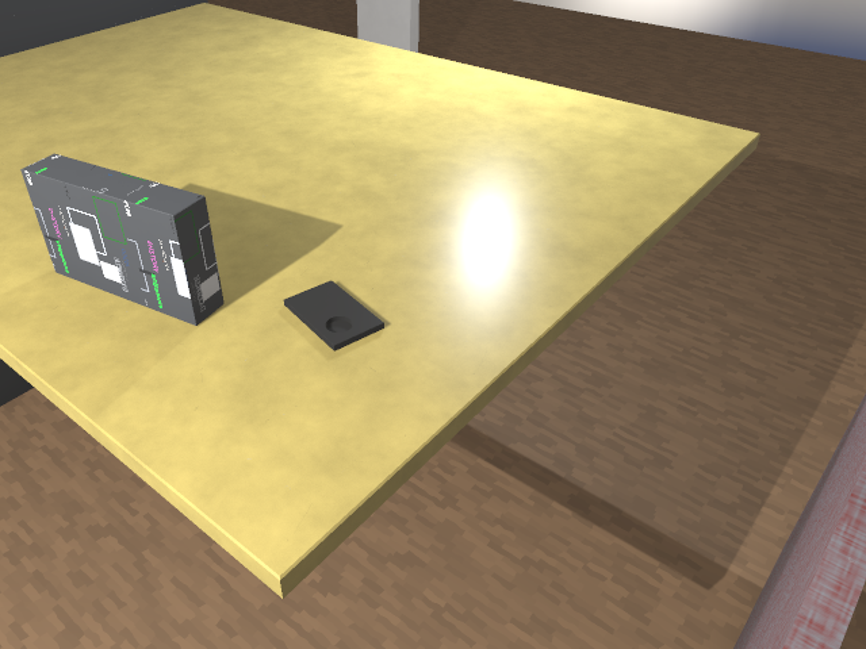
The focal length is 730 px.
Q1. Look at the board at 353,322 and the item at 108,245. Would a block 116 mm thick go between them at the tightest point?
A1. no

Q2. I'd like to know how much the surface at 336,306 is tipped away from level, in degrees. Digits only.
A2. 0

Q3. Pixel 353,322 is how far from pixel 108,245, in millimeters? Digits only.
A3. 298

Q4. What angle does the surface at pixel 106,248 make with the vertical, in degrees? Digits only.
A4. 0

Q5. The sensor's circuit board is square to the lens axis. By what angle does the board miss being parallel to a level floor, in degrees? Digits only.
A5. 53

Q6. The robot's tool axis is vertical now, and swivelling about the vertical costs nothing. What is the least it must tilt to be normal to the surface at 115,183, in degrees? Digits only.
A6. 0

